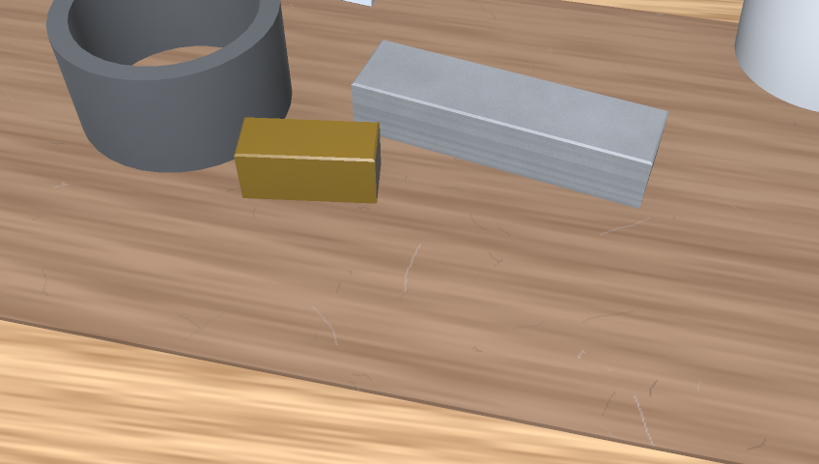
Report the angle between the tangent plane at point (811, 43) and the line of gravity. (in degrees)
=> 4
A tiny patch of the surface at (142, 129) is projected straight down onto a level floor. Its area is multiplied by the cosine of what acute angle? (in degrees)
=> 90
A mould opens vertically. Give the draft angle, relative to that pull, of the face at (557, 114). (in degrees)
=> 90
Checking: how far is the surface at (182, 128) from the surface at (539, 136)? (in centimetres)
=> 13.9
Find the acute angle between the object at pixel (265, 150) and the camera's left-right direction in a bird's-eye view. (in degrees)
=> 3
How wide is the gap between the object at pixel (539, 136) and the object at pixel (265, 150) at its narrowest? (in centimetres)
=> 1.5
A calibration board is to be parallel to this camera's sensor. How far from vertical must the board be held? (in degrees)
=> 49
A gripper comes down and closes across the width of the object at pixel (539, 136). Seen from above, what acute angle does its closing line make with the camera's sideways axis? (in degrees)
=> 68
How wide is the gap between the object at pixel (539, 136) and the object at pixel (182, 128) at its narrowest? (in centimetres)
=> 3.1
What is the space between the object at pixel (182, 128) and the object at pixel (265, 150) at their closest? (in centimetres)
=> 0.5
